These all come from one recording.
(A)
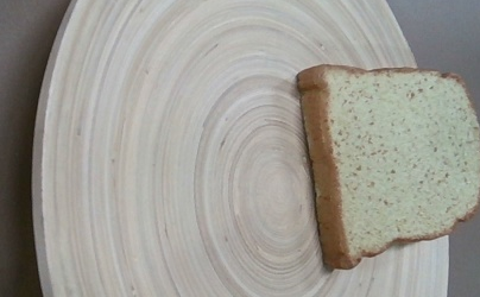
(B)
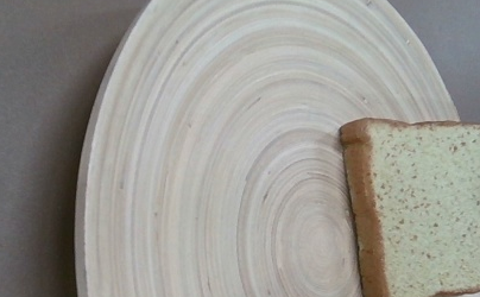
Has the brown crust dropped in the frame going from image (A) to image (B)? Yes.
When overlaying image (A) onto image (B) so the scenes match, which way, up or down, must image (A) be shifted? Down.
